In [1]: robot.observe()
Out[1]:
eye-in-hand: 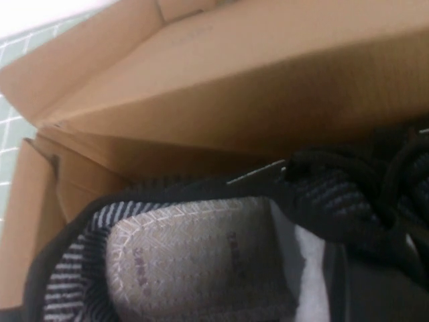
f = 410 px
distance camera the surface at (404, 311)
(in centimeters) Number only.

7.1

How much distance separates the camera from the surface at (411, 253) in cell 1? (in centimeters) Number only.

9.3

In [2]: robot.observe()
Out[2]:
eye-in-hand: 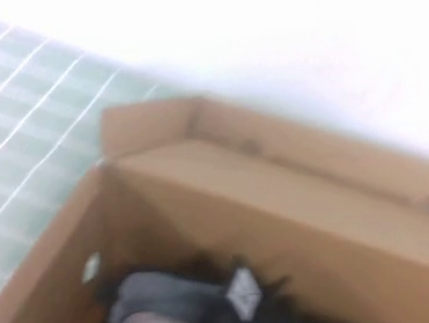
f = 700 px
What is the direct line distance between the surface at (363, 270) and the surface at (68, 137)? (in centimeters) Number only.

35.1

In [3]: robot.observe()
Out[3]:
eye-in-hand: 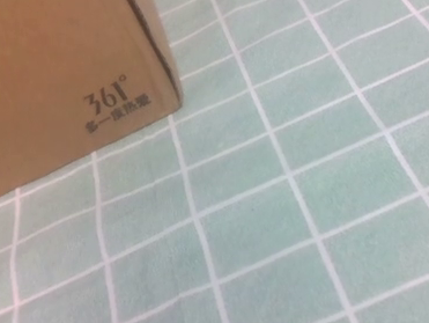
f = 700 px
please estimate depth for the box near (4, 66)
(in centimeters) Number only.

34.0

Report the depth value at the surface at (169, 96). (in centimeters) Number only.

36.8

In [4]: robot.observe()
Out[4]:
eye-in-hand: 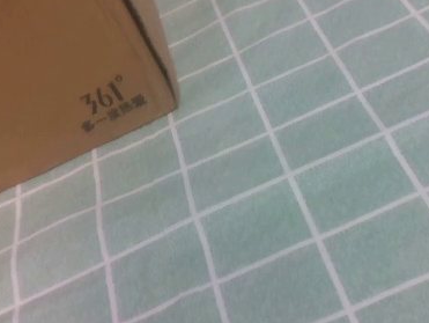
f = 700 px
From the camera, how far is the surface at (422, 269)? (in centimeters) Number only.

23.4

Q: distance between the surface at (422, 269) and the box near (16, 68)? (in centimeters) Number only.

21.2

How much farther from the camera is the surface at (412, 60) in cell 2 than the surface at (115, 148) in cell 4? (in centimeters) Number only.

25.4

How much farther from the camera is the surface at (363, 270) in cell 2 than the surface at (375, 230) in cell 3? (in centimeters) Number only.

34.0

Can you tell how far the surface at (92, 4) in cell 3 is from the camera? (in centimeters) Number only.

32.8

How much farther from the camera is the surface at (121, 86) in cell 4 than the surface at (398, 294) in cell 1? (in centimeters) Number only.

28.2

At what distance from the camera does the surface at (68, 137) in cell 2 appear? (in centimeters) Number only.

76.5

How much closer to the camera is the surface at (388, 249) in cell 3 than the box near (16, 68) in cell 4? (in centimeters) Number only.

9.8

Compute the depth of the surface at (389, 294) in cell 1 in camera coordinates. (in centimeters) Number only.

7.7

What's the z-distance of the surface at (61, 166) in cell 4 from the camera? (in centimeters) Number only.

38.6

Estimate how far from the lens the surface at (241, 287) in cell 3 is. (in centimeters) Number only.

26.4

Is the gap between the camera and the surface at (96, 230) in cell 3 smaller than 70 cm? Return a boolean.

True

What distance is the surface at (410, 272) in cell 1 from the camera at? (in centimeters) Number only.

8.6

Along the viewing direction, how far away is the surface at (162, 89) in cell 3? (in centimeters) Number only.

36.5

